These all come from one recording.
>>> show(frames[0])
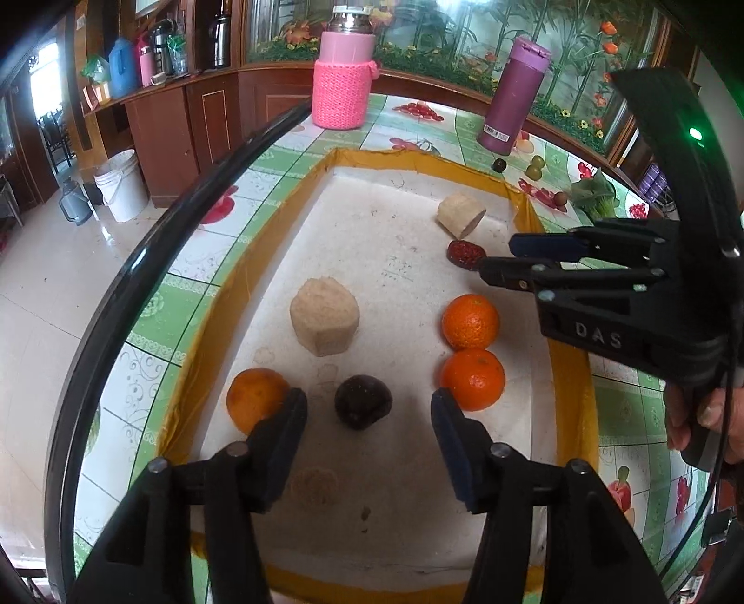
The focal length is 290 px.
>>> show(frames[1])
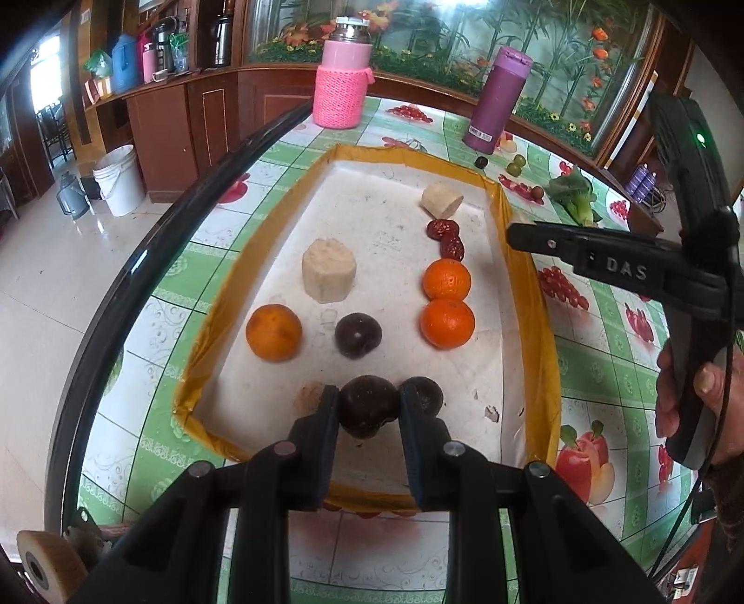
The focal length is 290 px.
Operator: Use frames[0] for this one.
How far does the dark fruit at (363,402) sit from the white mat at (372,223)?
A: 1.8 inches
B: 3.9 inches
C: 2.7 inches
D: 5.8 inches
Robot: D: 5.8 inches
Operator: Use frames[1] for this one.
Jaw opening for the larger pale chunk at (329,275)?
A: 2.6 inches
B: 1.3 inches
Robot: B: 1.3 inches
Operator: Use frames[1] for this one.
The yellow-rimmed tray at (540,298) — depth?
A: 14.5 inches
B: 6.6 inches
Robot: B: 6.6 inches
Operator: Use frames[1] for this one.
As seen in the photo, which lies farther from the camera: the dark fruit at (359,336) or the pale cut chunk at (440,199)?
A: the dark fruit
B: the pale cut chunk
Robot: B: the pale cut chunk
